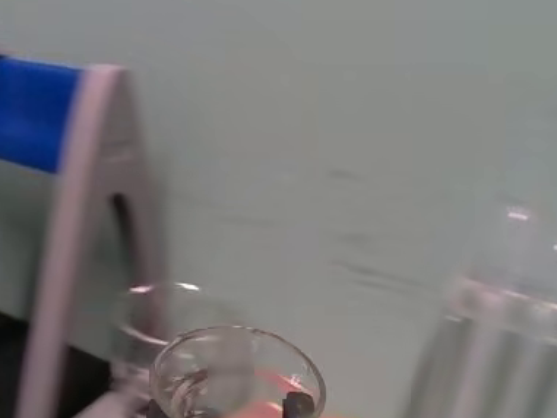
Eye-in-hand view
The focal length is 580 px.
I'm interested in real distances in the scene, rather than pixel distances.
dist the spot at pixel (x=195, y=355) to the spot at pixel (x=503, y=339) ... 257 mm
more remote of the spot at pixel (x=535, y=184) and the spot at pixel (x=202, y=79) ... The spot at pixel (x=202, y=79)
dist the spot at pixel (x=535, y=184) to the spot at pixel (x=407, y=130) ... 77 mm
